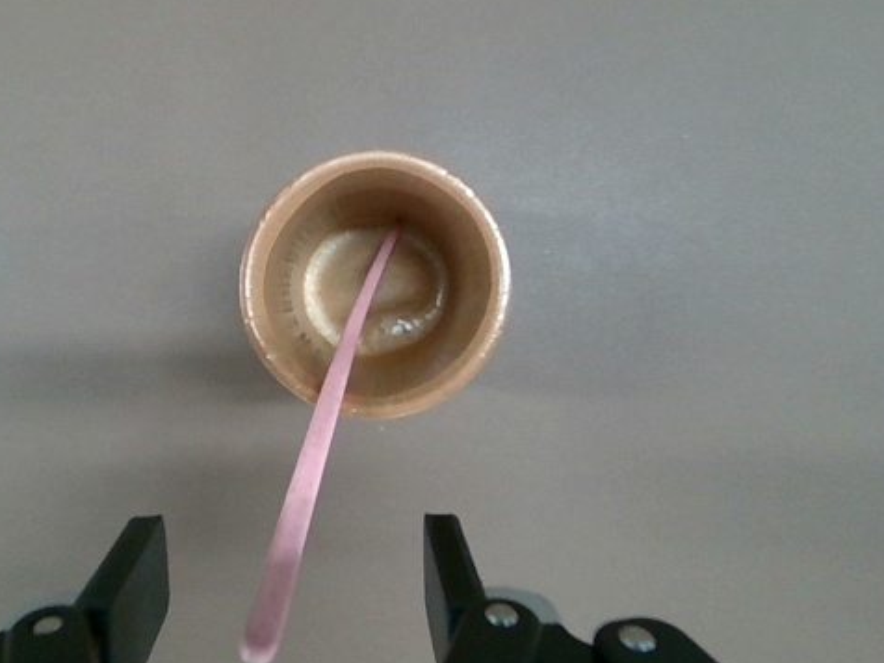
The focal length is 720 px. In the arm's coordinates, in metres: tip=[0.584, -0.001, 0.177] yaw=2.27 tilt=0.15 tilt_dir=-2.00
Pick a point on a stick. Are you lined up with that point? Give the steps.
Stick: pixel (316, 463)
Spot straight below the gripper: (293, 548)
Gap right in the picture ~ 0.004 m
Gap up in the picture ~ 0.015 m
Picture right, in the arm's axes = (cos(yaw), sin(yaw)) = (cos(2.27), sin(2.27)) = (-0.644, 0.765)
Picture up, in the arm's axes = (-sin(yaw), cos(yaw)) = (-0.765, -0.644)
Move = gap right * picture right + gap up * picture up = 0.004 * (-0.644, 0.765) + 0.015 * (-0.765, -0.644) = (-0.014, -0.007) m
Target = tip + move = (0.584, -0.001) + (-0.014, -0.007) = (0.570, -0.008) m
Distance to move = sqrt((-0.014)**2 + (-0.007)**2) = 0.016 m
Lined up (within 0.02 m)? 0.016 < 0.02, so yes
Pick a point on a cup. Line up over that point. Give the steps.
Cup: pixel (476, 236)
Spot straight below the gripper: (293, 548)
Gap right in the picture ~ 0.052 m
Gap up in the picture ~ 0.076 m
Picture right, in the arm's axes = (cos(yaw), sin(yaw)) = (cos(2.27), sin(2.27)) = (-0.644, 0.765)
Picture up, in the arm's axes = (-sin(yaw), cos(yaw)) = (-0.765, -0.644)
Move = gap right * picture right + gap up * picture up = 0.052 * (-0.644, 0.765) + 0.076 * (-0.765, -0.644) = (-0.092, -0.009) m
Target = tip + move = (0.584, -0.001) + (-0.092, -0.009) = (0.492, -0.010) m
Distance to move = sqrt((-0.092)**2 + (-0.009)**2) = 0.092 m
Lined up already (within 0.02 m)? 0.092 >= 0.02, so no
